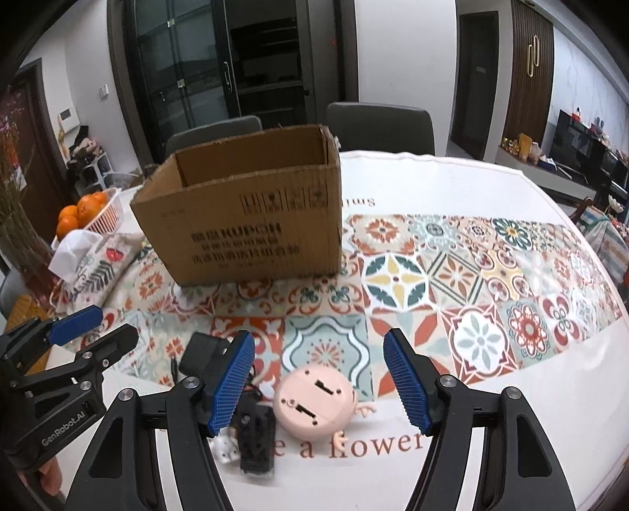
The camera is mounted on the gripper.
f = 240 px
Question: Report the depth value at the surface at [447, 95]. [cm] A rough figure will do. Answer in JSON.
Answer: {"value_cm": 100}

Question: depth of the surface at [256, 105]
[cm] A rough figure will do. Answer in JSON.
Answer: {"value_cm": 261}

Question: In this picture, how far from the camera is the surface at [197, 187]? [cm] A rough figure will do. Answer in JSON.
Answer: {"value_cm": 20}

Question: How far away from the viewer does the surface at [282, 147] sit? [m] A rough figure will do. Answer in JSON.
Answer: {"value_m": 0.31}

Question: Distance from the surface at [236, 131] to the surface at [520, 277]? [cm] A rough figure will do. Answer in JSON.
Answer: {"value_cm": 78}

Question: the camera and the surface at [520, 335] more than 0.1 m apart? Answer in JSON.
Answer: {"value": true}

